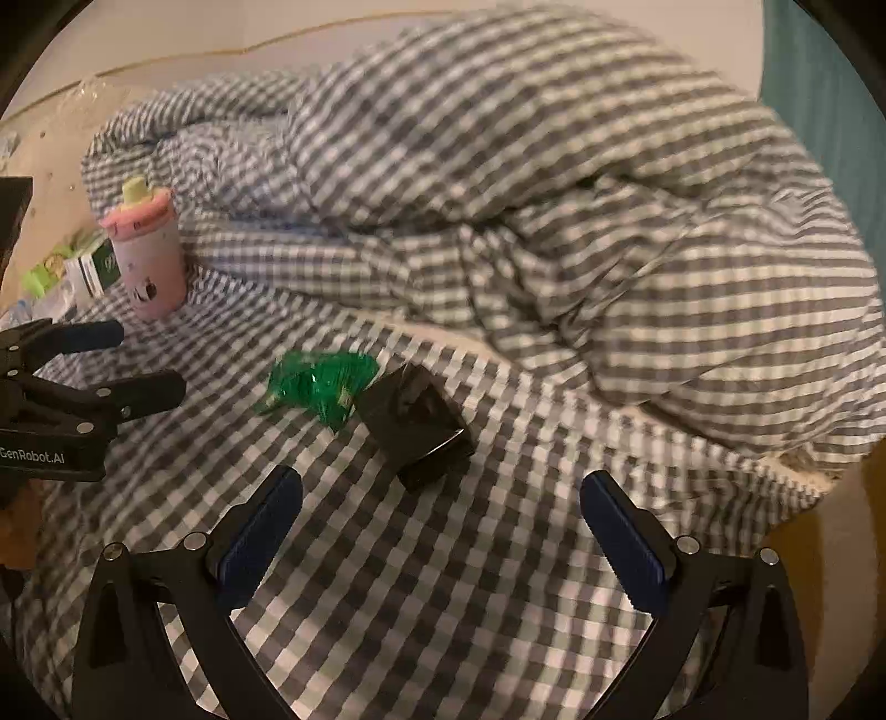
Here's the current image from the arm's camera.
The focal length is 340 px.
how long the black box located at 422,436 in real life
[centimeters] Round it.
7 centimeters.
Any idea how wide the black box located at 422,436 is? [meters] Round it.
0.05 meters.
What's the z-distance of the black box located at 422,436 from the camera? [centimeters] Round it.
18 centimeters.
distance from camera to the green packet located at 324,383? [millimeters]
202 millimeters.
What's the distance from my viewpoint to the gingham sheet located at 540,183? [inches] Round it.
8 inches.
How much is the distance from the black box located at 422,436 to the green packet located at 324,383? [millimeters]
72 millimeters.
